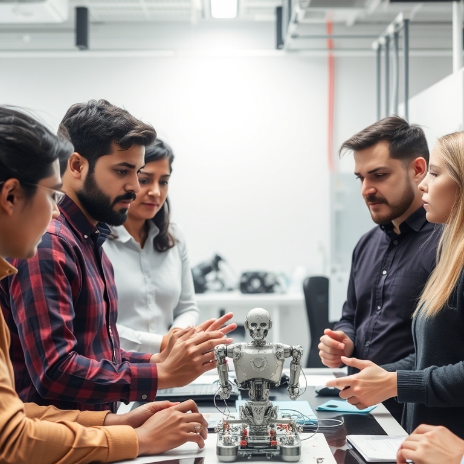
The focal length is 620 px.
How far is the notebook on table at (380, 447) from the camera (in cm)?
145.5
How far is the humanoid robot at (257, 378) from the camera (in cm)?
149.7
